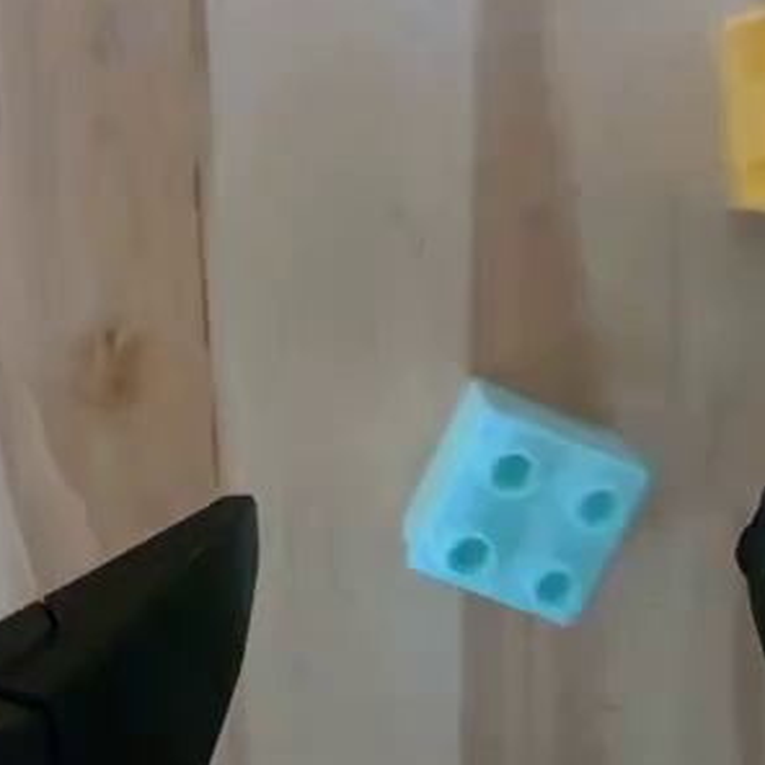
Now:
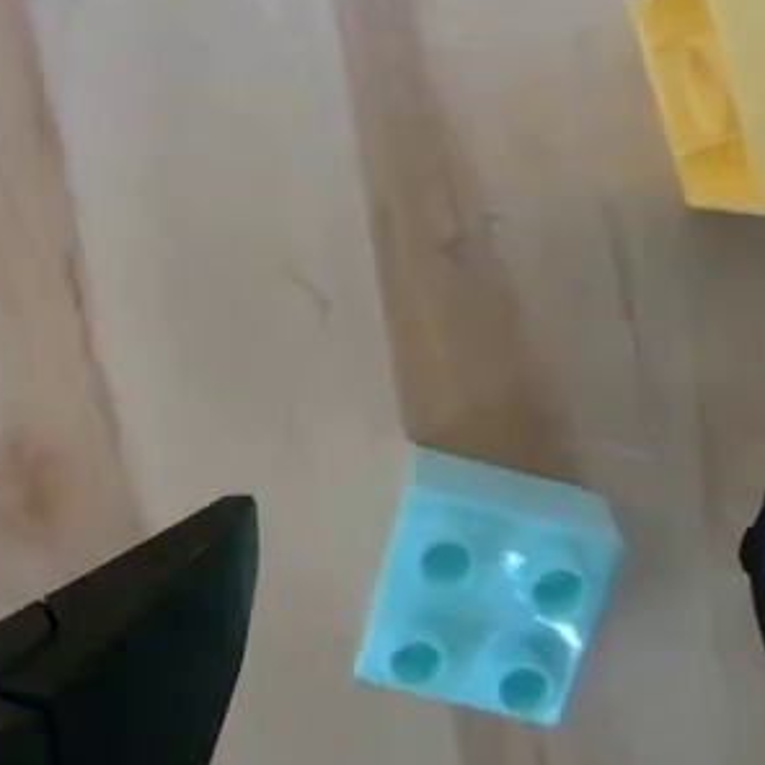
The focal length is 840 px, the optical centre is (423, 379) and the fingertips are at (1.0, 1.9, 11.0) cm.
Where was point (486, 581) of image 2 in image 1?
[541, 494]
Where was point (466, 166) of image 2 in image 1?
[565, 140]
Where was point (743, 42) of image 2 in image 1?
out of view
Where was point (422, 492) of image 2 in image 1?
[496, 416]
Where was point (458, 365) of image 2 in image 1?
[523, 311]
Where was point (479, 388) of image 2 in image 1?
[537, 334]
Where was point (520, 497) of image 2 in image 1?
[570, 428]
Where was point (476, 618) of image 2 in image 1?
[524, 525]
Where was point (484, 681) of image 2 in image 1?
[524, 578]
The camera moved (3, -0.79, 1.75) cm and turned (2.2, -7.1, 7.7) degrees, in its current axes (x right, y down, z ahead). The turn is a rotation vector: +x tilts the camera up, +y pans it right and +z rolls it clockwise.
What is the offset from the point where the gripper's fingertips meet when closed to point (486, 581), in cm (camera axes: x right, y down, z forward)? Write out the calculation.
Same point in image 1: (541, 494)
Lens distortion: small
Corrected for the turn = (541, 494) rotated by (-2.2, 7.1, -7.7) degrees = (668, 506)
Parallax in x = 668 − 486 = 182 px
Pixels from centre = 668 − 423 = 245 px
Depth = (focal length × move right − pixels from centre × move ahead) ÷ parallax = (840 × 3 − 245 × 1.75) ÷ 182 = (2520 − 428.75) ÷ 182 = 2091.25 ÷ 182 = 11.5 cm
Right of the camera = (x − centre x) × depth ÷ focal length = (486 − 423) × 11.5 ÷ 840 = 0.9 cm
Down from the camera = (y − centre y) × depth ÷ focal length = (581 − 379) × 11.5 ÷ 840 = 2.8 cm
From the fingertips = (right, down, depth) − fingertips = (0.9, 2.8, 11.5) − (1.0, 1.9, 11.0) = (-0.1, 0.9, 0.5) cm
Between the fingers? yes
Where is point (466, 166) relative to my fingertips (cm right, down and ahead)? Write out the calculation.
Same point in image 1: (565, 140)
Lens distortion: small
Corrected for the turn = (565, 140) rotated by (-2.2, 7.1, -7.7) degrees = (640, 144)
Parallax in x = 640 − 466 = 174 px
Pixels from centre = 640 − 423 = 217 px
Depth = (focal length × move right − pixels from centre × move ahead) ÷ parallax = (840 × 3 − 217 × 1.75) ÷ 174 = (2520 − 379.75) ÷ 174 = 2140.25 ÷ 174 = 12.3 cm
Right of the camera = (x − centre x) × depth ÷ focal length = (466 − 423) × 12.3 ÷ 840 = 0.6 cm
Down from the camera = (y − centre y) × depth ÷ focal length = (166 − 379) × 12.3 ÷ 840 = -3.1 cm
From the fingertips = (right, down, depth) − fingertips = (0.6, -3.1, 12.3) − (1.0, 1.9, 11.0) = (-0.4, -5.0, 1.3) cm
Between the fingers? no
